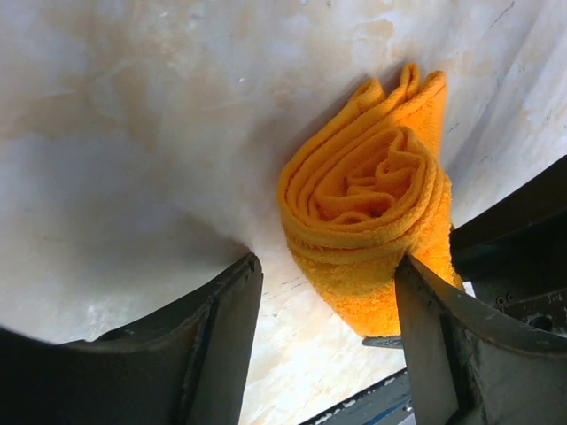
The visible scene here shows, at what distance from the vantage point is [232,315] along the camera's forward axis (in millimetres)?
107

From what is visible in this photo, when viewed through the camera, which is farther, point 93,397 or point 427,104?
point 427,104

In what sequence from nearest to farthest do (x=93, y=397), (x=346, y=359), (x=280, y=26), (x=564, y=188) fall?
(x=93, y=397)
(x=280, y=26)
(x=564, y=188)
(x=346, y=359)

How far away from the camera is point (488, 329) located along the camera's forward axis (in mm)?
72

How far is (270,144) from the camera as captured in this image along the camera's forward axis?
5.06 inches

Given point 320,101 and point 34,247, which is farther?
point 320,101

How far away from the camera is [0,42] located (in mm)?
78

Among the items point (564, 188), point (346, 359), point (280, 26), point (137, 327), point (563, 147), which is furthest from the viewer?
point (563, 147)

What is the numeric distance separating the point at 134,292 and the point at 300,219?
0.058 m

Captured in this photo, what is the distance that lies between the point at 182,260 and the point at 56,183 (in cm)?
4.7

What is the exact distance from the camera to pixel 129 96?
0.314 ft

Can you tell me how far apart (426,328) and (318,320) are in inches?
4.79

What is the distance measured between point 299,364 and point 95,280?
0.472 feet

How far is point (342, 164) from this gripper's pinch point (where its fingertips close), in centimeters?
3.9

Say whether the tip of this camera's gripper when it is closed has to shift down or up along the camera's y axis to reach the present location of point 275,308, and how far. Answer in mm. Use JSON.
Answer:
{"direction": "down", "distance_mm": 26}

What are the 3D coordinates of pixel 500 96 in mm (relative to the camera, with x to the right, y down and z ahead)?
(125, -67, 207)

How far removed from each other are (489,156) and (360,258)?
0.551ft

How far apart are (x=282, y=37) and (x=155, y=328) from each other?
8.4 cm

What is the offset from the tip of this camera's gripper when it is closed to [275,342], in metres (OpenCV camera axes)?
(-0.020, 0.047, 0.048)

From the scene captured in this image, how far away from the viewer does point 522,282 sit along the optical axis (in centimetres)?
17.6

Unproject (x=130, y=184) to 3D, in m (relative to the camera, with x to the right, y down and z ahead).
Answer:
(-0.041, -0.008, 0.108)

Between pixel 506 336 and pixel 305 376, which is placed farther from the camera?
pixel 305 376

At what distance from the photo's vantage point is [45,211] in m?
0.099

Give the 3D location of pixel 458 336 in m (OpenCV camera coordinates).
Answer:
(0.035, 0.025, 0.073)

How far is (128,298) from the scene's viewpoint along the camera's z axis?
127mm

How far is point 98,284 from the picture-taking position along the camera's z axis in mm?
118

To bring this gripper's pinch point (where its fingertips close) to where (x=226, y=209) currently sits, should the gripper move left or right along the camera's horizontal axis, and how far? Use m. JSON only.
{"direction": "left", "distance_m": 0.035}
